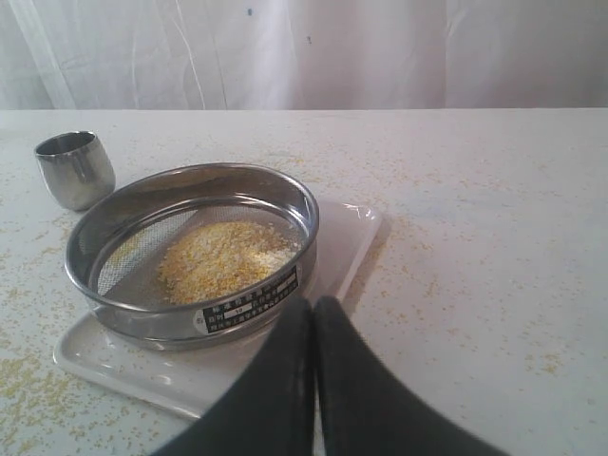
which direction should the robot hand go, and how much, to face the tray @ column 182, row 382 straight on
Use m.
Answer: left by 0.081; down by 0.149
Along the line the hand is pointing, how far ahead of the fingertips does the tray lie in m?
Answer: 0.159
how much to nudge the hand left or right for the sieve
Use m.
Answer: left by 0.167
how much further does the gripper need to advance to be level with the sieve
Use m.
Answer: 0.301
